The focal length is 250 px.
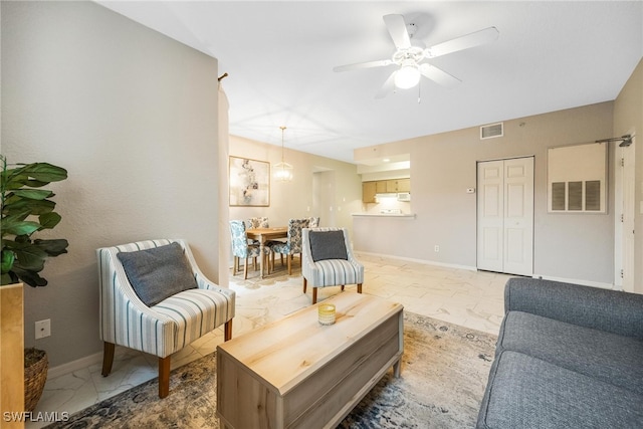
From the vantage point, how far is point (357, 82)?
288 cm

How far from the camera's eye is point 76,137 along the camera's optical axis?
174 centimetres

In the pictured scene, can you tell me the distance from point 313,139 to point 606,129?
4.37 m

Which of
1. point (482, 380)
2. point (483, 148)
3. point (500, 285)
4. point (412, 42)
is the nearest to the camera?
point (482, 380)

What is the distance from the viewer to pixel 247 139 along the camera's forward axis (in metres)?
5.09

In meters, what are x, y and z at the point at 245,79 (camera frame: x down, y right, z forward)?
(-1.54, -0.87, 2.85)

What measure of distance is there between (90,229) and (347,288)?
287 cm

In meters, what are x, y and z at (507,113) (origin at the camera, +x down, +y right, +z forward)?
(-1.53, 2.82, 3.77)

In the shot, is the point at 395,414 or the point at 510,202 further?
the point at 510,202

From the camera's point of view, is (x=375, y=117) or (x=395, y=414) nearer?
(x=395, y=414)

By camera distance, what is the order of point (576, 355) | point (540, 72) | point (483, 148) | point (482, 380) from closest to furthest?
1. point (576, 355)
2. point (482, 380)
3. point (540, 72)
4. point (483, 148)

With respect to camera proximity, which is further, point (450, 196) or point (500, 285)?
point (450, 196)

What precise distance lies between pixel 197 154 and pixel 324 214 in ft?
17.4

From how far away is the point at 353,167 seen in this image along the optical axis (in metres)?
7.87

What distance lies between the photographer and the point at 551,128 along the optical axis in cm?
373

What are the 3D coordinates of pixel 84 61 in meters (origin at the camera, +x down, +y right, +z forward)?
(-1.09, -1.68, 1.77)

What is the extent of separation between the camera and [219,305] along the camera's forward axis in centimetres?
178

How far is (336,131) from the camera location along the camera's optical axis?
4.63 metres

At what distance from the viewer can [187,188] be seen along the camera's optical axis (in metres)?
2.31

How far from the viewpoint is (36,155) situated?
63.1 inches

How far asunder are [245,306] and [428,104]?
11.7 ft

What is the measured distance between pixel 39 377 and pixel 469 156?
5.52 m

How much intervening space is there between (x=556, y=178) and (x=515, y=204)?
61cm
